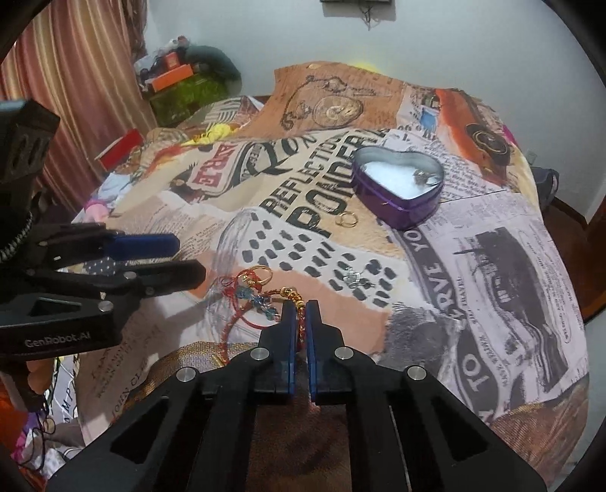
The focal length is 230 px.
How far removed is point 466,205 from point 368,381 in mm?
237

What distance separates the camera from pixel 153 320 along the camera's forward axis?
0.434ft

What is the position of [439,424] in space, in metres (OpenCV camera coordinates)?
(0.040, 0.048, 0.041)

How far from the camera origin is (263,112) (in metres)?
0.595

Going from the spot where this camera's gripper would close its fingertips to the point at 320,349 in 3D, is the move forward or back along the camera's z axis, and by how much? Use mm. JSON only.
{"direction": "back", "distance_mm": 47}

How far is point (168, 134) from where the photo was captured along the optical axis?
2.722 ft

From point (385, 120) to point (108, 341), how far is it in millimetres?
550

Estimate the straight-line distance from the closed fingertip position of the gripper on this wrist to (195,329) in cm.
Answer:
6.4

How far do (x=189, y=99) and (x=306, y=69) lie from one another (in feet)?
3.573

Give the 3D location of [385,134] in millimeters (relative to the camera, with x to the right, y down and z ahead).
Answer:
(149, -189, 330)

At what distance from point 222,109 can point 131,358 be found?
1146mm

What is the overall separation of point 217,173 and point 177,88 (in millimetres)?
1388

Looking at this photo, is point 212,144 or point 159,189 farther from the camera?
point 212,144

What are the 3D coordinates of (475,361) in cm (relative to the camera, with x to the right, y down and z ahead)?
(11.7, 7.2, 10.5)

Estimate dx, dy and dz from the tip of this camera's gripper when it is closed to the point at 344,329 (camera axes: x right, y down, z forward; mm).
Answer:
(28, 10, 2)

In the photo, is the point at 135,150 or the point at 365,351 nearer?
the point at 365,351

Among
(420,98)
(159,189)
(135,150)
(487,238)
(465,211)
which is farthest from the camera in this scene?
(135,150)

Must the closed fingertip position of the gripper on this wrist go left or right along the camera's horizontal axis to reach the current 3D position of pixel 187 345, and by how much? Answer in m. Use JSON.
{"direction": "left", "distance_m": 0.065}

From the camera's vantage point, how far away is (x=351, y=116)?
484 mm

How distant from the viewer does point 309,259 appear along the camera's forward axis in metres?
0.175

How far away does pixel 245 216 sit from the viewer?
201 millimetres

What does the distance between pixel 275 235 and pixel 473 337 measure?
17.3 centimetres

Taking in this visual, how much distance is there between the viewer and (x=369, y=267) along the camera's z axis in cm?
17.0

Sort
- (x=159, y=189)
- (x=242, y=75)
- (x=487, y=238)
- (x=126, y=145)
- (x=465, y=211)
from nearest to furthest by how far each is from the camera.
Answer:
(x=487, y=238) < (x=465, y=211) < (x=159, y=189) < (x=126, y=145) < (x=242, y=75)

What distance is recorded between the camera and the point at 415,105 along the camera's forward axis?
477mm

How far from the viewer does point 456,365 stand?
10.5 cm
